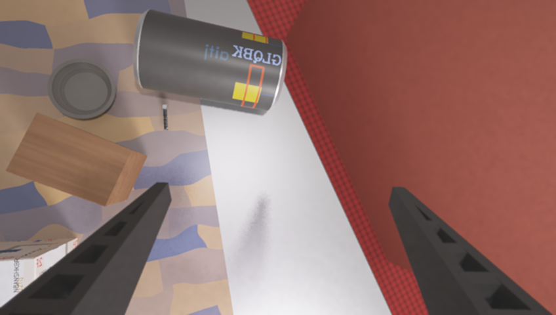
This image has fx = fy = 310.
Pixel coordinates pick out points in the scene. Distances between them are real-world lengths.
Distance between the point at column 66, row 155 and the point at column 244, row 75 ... 14 centimeters
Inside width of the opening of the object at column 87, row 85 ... 5 centimeters
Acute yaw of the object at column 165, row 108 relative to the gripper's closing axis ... 85°
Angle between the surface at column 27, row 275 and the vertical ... 90°
